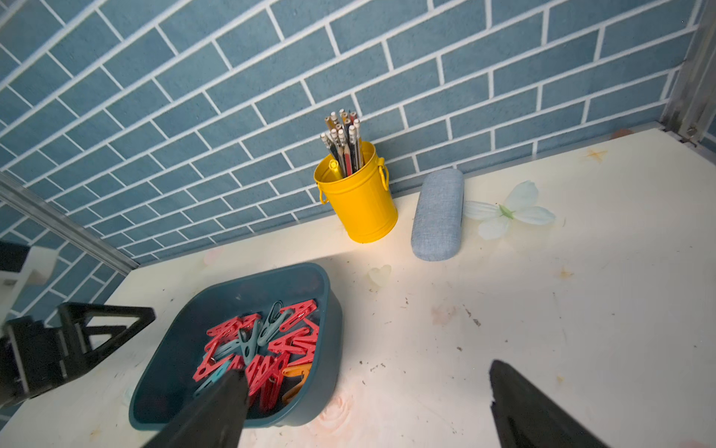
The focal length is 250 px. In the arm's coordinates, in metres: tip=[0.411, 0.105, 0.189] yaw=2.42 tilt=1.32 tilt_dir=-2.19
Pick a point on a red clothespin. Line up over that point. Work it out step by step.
Red clothespin: pixel (307, 307)
Going straight down, the gripper lands: below the image
Error right in the image ≈ -0.148 m
Error up in the image ≈ 0.159 m
Image right, in the arm's axes = (cos(yaw), sin(yaw)) = (cos(2.42), sin(2.42)) = (-0.751, 0.661)
Image up, in the arm's axes = (-sin(yaw), cos(yaw)) = (-0.661, -0.751)
Move = error right * image right + error up * image up = -0.148 * (-0.751, 0.661) + 0.159 * (-0.661, -0.751) = (0.006, -0.217) m
Target = tip + move = (0.411, 0.105) + (0.006, -0.217) = (0.417, -0.112) m
Distance to move = sqrt(0.006^2 + (-0.217)^2) = 0.217 m
Lined up to begin with (within 0.02 m)? 0.217 >= 0.02, so no
